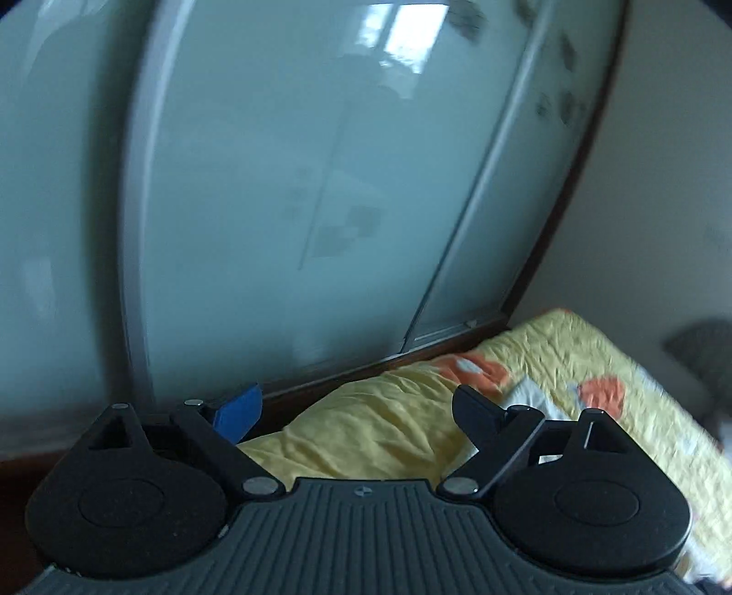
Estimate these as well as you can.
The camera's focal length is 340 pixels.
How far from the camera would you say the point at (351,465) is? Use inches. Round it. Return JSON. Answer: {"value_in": 9}
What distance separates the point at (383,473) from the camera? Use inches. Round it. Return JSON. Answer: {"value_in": 9}
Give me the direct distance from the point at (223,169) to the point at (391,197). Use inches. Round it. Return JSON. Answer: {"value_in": 14}
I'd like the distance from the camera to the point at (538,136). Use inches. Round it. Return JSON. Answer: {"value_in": 35}
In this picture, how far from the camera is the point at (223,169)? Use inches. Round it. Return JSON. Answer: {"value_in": 17}
